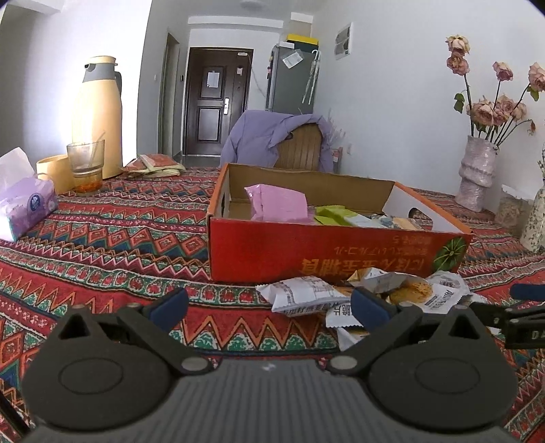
Identify whichever of the green packet at <331, 215> and the pink bag at <278, 202> lies farther from the camera. Reply in plain English.
=> Seen from the camera, of the green packet at <331, 215> and the pink bag at <278, 202> the further one is the green packet.
Compute the depth of the box at <327, 251> in camera coordinates. Round it. Reply in plain English.
=> The box at <327, 251> lies at roughly 9 inches from the camera.
Tell me how far it is between point <330, 45> and the box at <327, 251>. Round it. Reply in plain English.
=> A straight line from point <330, 45> to the box at <327, 251> would be 113 inches long.
